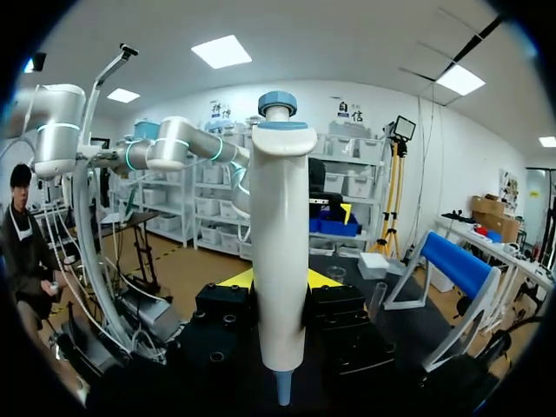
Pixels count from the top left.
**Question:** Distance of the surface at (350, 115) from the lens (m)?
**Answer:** 2.23 m, roughly.

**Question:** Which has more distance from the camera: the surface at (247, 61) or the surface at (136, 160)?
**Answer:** the surface at (247, 61)

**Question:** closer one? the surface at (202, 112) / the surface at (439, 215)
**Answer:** Should be the surface at (439, 215).

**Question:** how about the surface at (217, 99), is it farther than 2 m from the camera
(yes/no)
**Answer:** yes

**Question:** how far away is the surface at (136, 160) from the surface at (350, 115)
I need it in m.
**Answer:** Estimated: 2.51 m.

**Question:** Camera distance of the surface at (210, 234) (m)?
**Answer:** I'd say 2.37 m.

